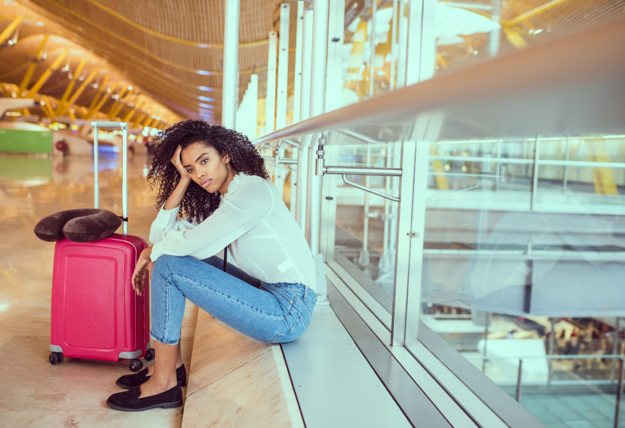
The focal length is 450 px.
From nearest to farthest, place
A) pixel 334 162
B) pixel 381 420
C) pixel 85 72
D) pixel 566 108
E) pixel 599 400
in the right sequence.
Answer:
1. pixel 566 108
2. pixel 381 420
3. pixel 334 162
4. pixel 599 400
5. pixel 85 72

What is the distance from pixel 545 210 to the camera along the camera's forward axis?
790 centimetres

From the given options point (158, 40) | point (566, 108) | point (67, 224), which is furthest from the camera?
point (158, 40)

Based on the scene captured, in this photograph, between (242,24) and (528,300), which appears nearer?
(528,300)

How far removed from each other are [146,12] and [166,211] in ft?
52.5

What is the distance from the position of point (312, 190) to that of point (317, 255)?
35 centimetres

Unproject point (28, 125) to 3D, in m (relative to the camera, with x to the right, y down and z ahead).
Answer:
(-16.77, -5.19, 26.66)

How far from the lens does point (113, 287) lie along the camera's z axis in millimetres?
1950

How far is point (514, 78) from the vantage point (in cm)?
36

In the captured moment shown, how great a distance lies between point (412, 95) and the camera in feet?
1.69

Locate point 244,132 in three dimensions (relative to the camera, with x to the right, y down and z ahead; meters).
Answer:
(-1.63, -1.95, 10.85)

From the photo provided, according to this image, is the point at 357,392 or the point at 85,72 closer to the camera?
the point at 357,392

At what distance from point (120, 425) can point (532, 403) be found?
6.55 meters

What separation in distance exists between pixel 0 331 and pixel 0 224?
3.14m

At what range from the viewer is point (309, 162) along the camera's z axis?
2.32 meters

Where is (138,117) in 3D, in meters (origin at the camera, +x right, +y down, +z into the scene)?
(-28.23, -15.68, 73.31)

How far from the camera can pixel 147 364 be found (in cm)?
209

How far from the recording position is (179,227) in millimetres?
2080

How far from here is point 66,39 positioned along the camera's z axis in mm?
33281

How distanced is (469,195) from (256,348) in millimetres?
9491

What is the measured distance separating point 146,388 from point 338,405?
807mm

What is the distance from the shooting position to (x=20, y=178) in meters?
9.84
